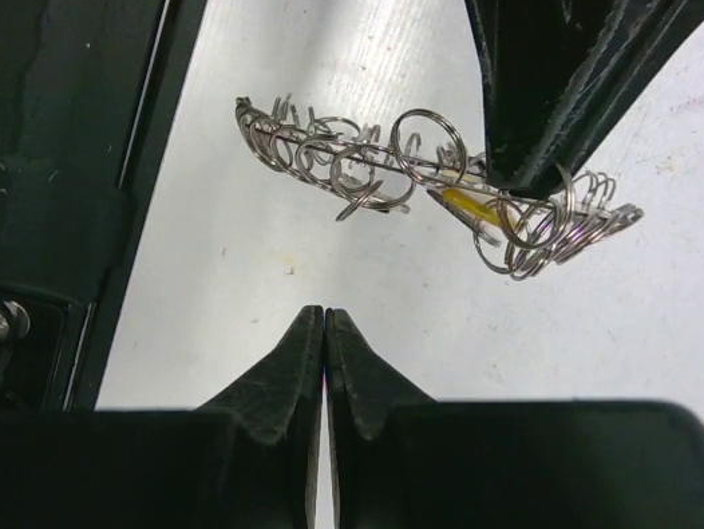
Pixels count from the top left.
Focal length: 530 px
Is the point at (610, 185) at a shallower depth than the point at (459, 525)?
no

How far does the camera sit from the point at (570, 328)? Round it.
about 17 inches

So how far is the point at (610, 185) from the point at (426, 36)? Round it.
about 7 inches

